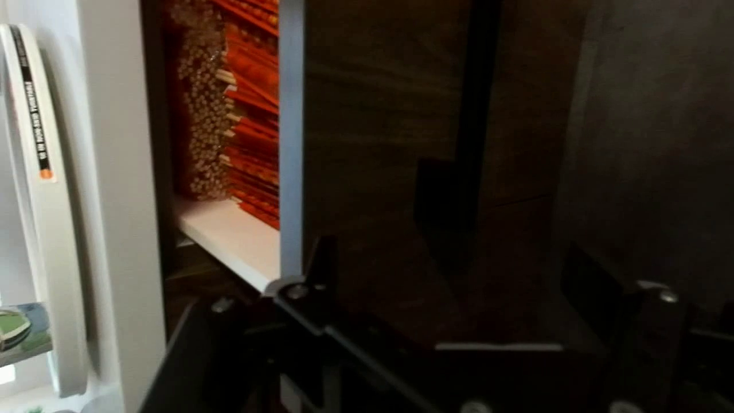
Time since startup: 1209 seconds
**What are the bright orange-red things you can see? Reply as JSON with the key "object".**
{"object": "stack of thin orange-red packets"}

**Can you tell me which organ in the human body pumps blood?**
The heart

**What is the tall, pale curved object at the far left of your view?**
It is a white non-skid turntable seen from its edge.

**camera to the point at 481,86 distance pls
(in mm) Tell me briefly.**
Approximately 195 mm.

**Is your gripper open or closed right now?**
My gripper is open.

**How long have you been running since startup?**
1209 seconds

